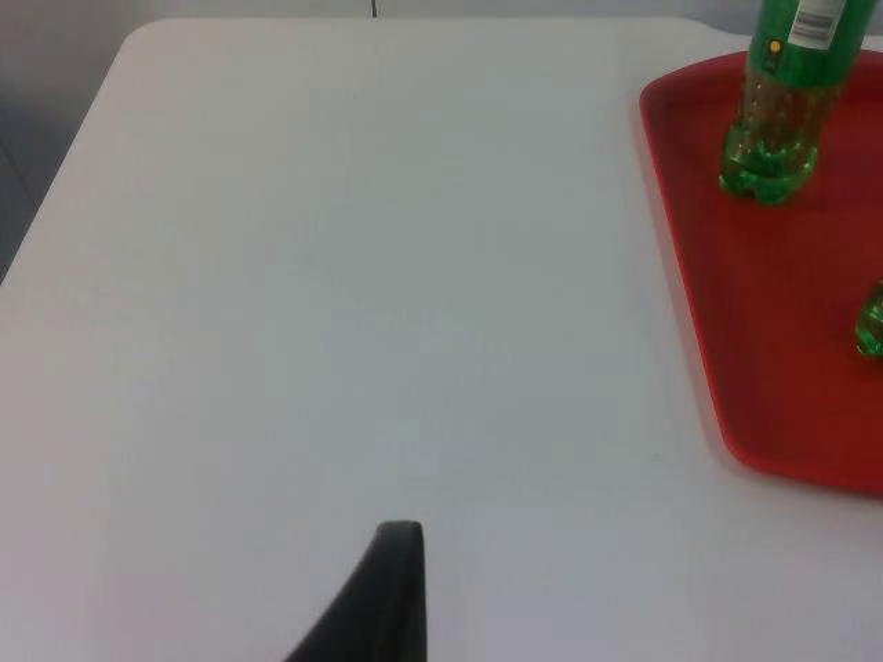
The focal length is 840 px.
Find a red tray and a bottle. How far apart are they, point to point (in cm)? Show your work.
Red tray: pixel (780, 279), depth ≈ 52.7 cm
Bottle: pixel (805, 48), depth ≈ 48.3 cm
Difference across the image ≈ 12.7 cm
Depth difference = 52.7 - 48.3 = 4.4 cm
Distance = √(difference across the image² + depth difference²) = √(12.7² + 4.4²) = 13.4 cm
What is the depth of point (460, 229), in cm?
56.5
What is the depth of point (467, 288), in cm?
52.9
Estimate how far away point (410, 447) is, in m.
0.455
